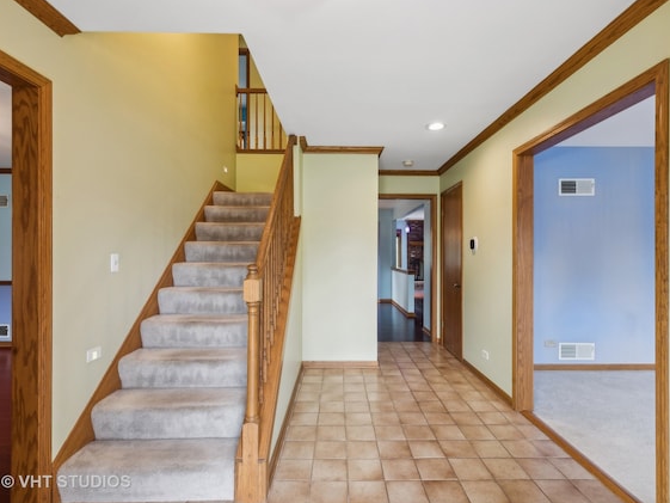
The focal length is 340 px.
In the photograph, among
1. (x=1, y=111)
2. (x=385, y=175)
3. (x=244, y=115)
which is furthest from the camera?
(x=244, y=115)

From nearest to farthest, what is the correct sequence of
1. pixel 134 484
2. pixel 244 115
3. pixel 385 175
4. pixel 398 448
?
pixel 134 484 → pixel 398 448 → pixel 385 175 → pixel 244 115

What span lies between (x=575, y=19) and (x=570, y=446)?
264 cm

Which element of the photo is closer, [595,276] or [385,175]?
[595,276]

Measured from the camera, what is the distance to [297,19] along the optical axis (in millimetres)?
1801

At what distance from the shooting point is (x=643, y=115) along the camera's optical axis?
2996 millimetres

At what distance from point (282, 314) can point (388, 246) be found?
7210mm

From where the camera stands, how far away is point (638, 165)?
3.94 m

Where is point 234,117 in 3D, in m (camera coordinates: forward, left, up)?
(5.31, 1.54, 2.05)

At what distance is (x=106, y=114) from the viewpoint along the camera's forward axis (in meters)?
2.32

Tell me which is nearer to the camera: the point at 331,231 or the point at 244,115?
the point at 331,231

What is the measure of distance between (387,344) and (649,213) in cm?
366

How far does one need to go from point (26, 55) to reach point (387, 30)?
5.97 ft

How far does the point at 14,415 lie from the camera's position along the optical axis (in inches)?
70.0

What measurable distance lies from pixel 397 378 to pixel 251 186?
352 cm

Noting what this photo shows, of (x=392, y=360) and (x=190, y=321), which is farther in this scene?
(x=392, y=360)

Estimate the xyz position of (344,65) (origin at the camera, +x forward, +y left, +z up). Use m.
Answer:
(2.25, -0.06, 1.22)

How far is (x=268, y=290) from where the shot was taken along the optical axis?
231cm

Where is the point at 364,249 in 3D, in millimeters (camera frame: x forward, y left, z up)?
(4075, -358, 28)

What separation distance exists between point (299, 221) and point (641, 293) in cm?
407

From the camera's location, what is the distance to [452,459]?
222 centimetres

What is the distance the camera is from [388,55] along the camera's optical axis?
2.14 meters

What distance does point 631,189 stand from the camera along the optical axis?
3947 mm
